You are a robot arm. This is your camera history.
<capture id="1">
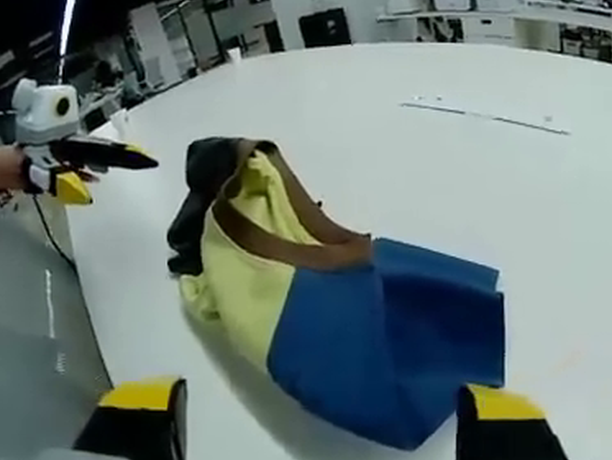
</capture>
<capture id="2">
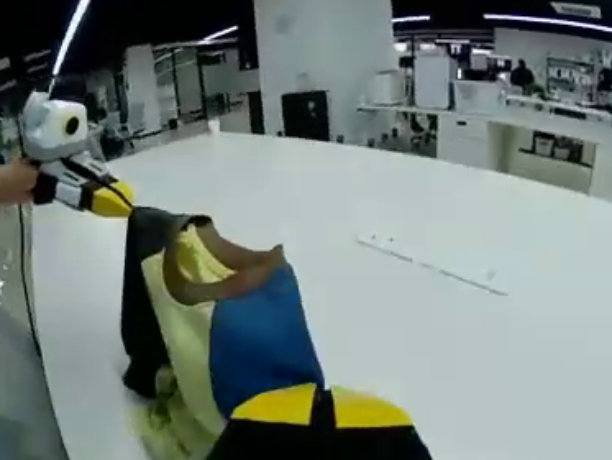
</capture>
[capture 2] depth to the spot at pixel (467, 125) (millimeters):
2099
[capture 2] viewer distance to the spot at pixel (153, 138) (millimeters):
5259
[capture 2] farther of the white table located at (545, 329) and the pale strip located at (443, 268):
pale strip
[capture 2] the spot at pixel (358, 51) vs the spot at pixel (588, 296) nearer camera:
spot at pixel (588, 296)
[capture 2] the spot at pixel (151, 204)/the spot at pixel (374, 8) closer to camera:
spot at pixel (151, 204)
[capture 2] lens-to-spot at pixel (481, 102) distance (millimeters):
2050
